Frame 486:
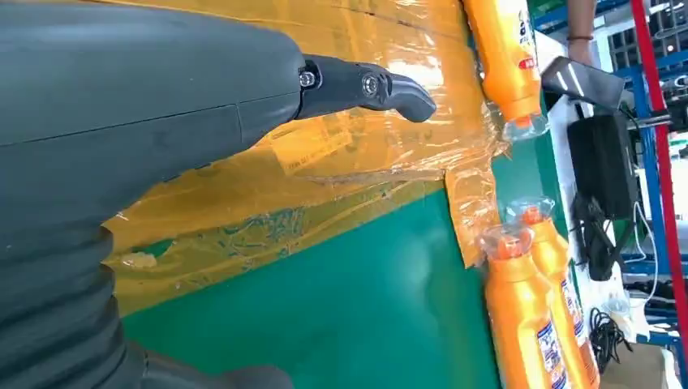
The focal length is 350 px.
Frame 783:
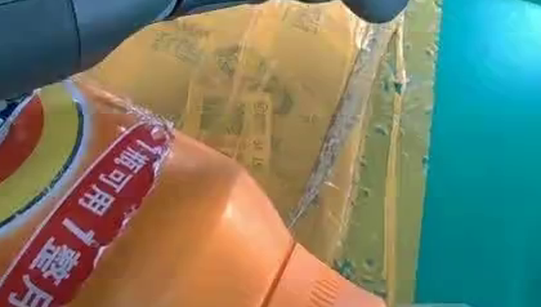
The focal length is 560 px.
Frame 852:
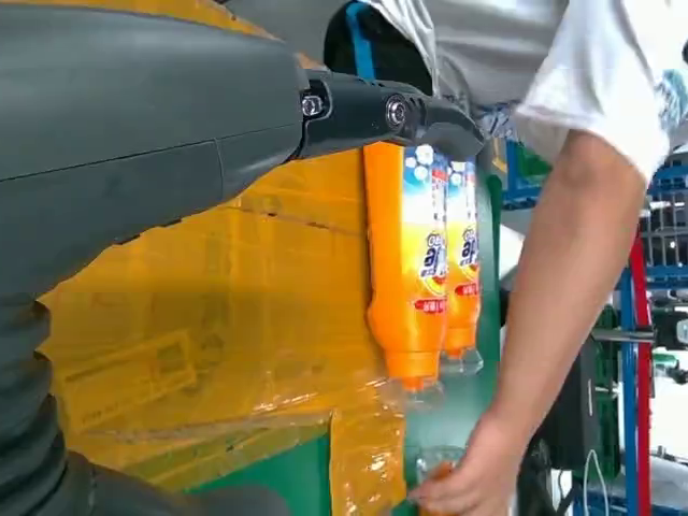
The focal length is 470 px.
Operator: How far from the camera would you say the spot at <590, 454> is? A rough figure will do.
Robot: I'd say 0.74 m.
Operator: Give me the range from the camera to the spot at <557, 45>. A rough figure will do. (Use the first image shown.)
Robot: It's about 0.72 m away.
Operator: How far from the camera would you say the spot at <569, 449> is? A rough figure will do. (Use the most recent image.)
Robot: Its depth is about 0.72 m.
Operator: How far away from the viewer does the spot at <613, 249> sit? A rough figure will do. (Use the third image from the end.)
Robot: I'd say 0.67 m.
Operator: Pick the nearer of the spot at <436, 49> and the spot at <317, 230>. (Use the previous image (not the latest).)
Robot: The spot at <317, 230>.
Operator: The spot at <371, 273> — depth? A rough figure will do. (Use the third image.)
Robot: Approximately 0.41 m.
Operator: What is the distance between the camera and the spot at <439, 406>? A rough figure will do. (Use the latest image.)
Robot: Estimated at 0.52 m.
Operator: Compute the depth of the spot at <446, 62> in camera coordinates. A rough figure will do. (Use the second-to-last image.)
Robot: It's about 0.21 m away.
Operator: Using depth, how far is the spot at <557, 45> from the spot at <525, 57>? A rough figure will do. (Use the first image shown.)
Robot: 0.40 m or so.
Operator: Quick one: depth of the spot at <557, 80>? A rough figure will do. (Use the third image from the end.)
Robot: Roughly 0.63 m.
